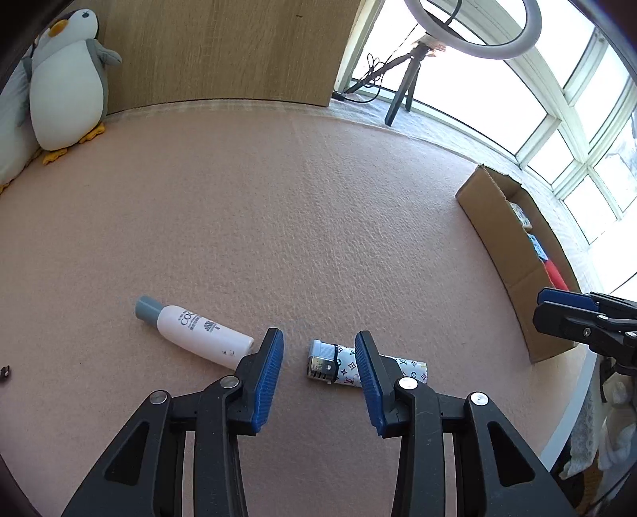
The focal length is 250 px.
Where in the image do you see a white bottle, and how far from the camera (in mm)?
(199,332), 110 mm

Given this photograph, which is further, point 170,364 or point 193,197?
point 193,197

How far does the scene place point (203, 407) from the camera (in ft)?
0.199

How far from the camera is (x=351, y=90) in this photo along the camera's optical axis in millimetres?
396

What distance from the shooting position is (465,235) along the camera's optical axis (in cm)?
25.5

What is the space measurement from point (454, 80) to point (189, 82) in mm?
653

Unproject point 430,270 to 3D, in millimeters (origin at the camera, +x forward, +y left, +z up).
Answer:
(205, -99, 1)

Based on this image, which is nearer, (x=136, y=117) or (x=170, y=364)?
(x=170, y=364)

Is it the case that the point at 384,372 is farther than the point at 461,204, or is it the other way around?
the point at 461,204

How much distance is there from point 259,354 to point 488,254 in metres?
0.289

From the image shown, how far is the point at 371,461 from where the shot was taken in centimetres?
11.3

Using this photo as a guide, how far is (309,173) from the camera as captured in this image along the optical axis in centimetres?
22.4

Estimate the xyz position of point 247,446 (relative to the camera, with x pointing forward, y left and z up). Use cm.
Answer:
(10.3, 3.9, -9.4)

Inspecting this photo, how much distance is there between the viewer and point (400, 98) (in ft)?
1.116

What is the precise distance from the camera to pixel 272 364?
0.095 meters

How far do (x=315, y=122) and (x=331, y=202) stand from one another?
0.540 ft

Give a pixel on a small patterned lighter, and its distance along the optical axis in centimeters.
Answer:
(347,366), 13.1 centimeters

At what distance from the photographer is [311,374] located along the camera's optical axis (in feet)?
0.421

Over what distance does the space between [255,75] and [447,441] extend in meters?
0.469
